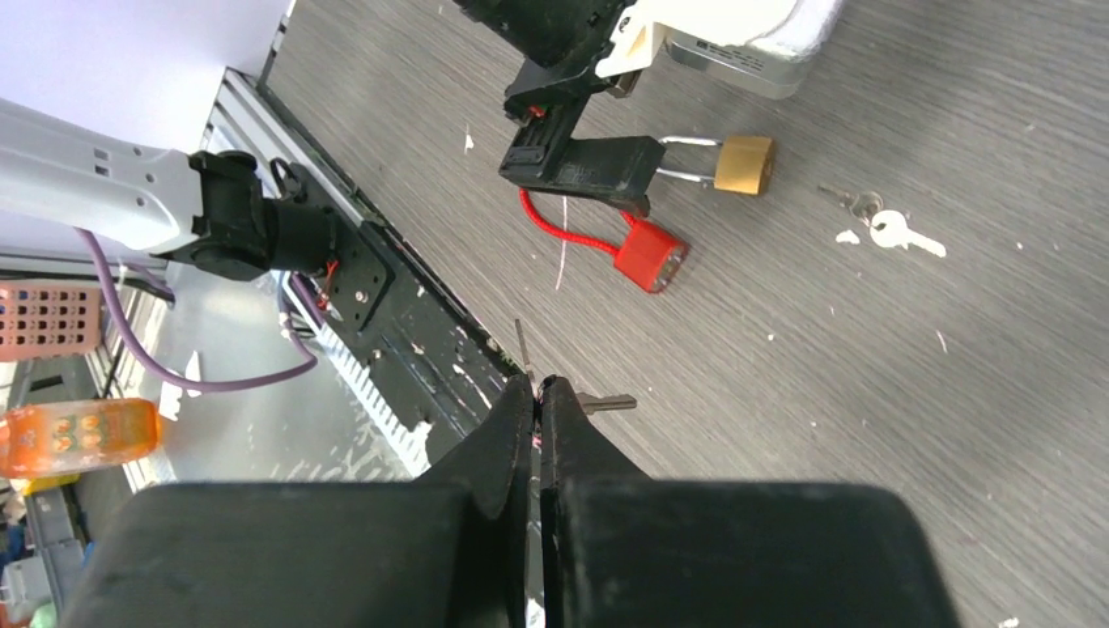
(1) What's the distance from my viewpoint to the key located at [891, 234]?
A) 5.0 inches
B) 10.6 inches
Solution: B) 10.6 inches
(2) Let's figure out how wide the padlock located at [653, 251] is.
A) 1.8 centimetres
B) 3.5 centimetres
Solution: B) 3.5 centimetres
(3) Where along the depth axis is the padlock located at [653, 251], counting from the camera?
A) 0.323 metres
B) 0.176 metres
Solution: A) 0.323 metres
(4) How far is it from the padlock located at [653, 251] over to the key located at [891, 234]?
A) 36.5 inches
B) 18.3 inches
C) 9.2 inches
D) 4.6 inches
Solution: D) 4.6 inches
